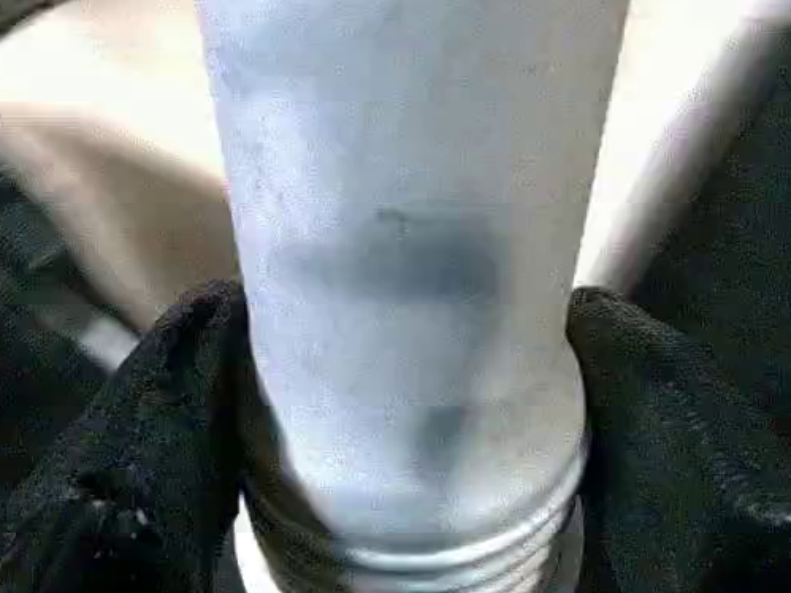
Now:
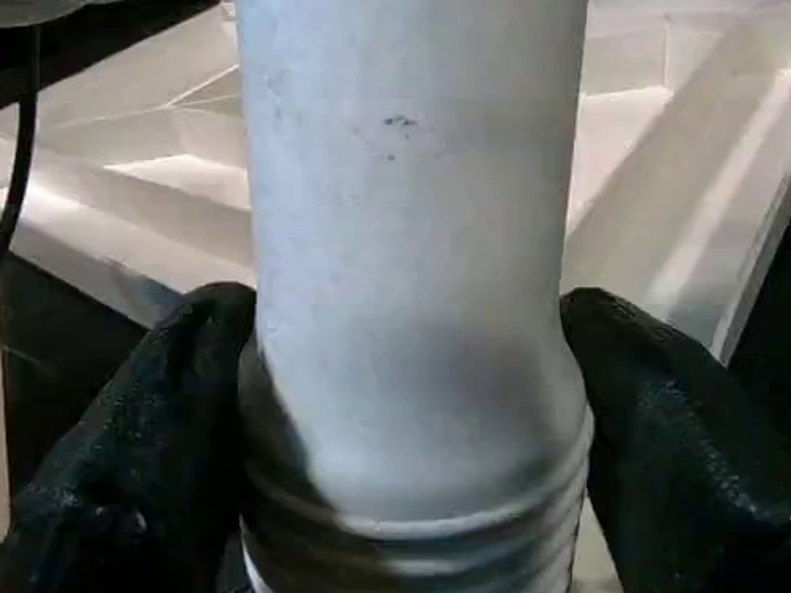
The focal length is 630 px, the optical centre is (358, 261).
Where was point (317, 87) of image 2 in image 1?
moved
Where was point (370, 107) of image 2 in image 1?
moved
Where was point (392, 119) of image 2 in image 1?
moved
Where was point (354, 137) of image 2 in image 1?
moved
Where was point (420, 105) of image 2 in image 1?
moved
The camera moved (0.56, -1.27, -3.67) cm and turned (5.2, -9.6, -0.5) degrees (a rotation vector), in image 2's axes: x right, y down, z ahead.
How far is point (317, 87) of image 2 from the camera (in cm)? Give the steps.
In image 1: it moved, so can't triangulate
Depth ≈ 6.6 cm
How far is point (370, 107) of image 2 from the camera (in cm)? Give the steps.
In image 1: it moved, so can't triangulate
Depth ≈ 6.6 cm
